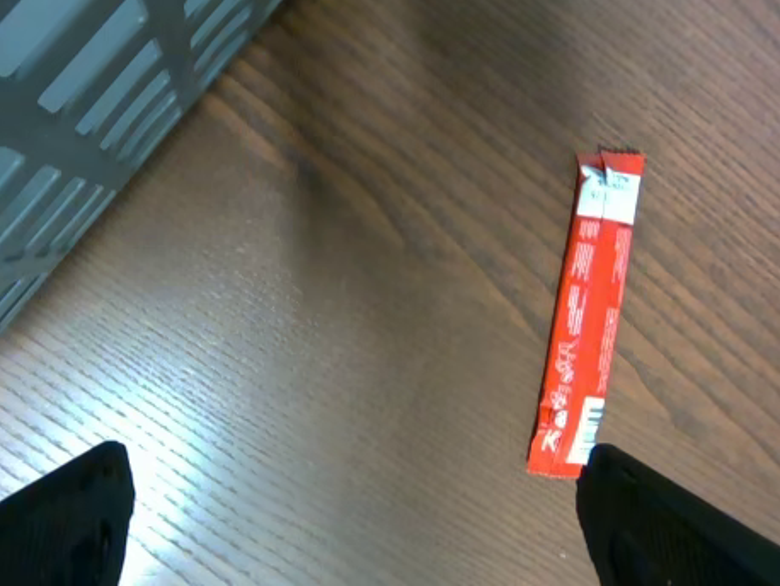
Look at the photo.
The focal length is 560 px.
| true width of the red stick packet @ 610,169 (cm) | 2.9 |
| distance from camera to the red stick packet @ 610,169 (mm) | 263 |
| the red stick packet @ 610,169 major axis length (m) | 0.157 |
